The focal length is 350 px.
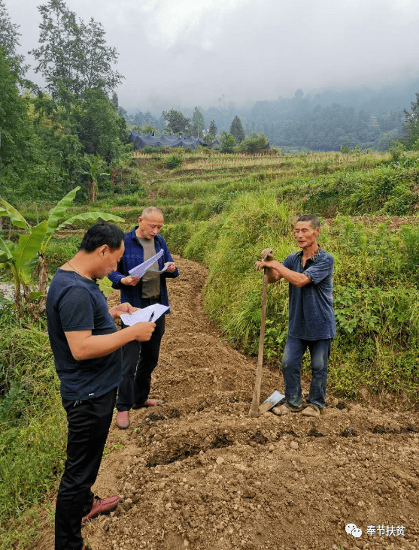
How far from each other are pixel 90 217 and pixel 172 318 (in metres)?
2.37

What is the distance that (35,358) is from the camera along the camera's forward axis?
4.35 m

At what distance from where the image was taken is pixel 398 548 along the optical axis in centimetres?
191

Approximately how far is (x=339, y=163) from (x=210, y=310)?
51.9ft

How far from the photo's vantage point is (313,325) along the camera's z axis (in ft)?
10.0

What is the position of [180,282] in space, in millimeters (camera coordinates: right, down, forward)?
(-675, 187, 8164)

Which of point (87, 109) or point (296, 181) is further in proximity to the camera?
point (87, 109)

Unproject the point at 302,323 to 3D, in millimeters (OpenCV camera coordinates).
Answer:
(843, 439, 3123)

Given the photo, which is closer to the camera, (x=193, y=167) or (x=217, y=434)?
(x=217, y=434)

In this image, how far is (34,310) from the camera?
5305 mm

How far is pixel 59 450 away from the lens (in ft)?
9.53

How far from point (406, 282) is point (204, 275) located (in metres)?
5.30

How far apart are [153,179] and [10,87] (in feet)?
48.3

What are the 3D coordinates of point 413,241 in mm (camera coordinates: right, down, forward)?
(2701, -444, 4578)

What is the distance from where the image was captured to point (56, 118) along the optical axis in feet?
81.4

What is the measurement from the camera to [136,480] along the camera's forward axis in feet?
8.24

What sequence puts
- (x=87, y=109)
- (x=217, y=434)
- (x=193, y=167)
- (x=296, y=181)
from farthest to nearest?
(x=193, y=167)
(x=87, y=109)
(x=296, y=181)
(x=217, y=434)

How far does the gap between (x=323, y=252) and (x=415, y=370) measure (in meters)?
1.94

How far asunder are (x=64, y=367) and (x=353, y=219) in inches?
247

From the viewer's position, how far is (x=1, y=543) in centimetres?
220

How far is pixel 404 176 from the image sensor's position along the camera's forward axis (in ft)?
27.6

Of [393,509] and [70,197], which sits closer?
[393,509]

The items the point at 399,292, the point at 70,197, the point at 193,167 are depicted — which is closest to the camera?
the point at 399,292
